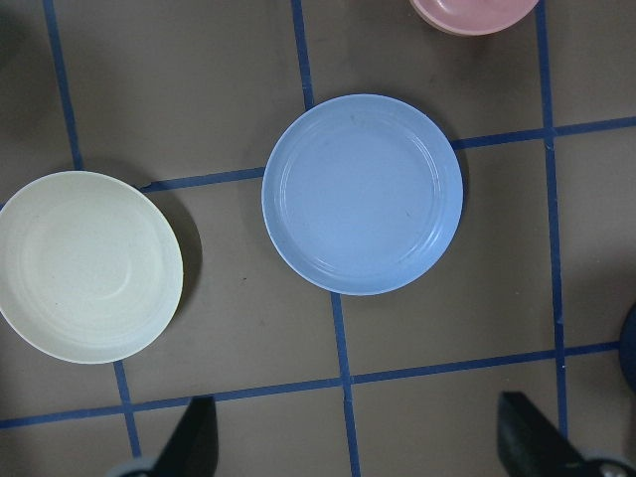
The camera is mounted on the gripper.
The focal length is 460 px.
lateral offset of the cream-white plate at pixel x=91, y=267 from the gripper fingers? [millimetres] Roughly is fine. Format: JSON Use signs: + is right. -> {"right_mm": -257}
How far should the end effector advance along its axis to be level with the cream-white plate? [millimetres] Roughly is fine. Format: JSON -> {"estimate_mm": 333}
